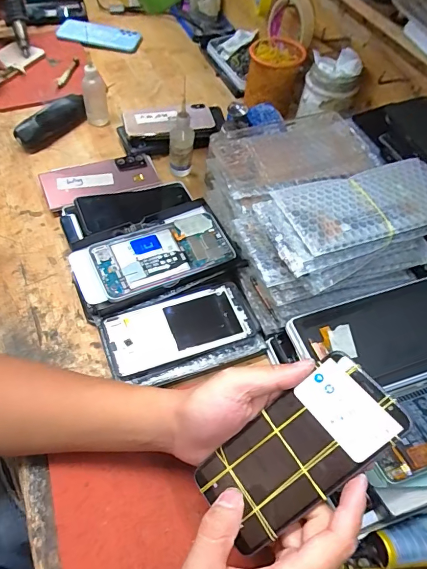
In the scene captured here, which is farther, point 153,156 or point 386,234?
point 153,156

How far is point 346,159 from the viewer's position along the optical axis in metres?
0.454

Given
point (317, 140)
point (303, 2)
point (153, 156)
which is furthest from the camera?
point (303, 2)

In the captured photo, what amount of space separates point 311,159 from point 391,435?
29.5 cm

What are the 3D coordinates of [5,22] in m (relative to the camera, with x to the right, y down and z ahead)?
(-0.372, -0.457, 0.711)

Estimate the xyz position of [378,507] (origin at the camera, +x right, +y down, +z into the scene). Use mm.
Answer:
(142, 195, 332)

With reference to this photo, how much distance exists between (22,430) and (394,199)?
1.300 feet

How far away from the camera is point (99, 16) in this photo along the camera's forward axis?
0.864 meters

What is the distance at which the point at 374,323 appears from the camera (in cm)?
41.8

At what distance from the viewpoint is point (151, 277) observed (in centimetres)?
42.5

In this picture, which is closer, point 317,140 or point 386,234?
point 386,234

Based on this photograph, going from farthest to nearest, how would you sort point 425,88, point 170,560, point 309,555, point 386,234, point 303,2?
point 303,2 > point 425,88 > point 386,234 > point 170,560 > point 309,555

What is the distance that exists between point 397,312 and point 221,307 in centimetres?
18.4

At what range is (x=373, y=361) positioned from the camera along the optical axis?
1.293 feet

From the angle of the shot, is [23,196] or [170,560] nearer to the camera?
[170,560]

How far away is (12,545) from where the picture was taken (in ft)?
1.272

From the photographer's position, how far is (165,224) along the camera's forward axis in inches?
18.43

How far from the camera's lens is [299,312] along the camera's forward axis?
0.418 metres

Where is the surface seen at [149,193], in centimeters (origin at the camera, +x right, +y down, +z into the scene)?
(-9.3, -12.3, 55.6)

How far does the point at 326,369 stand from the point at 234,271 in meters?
0.206

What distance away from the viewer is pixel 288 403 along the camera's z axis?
11.69 inches

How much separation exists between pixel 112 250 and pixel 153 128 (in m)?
0.271

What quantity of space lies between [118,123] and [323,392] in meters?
0.556
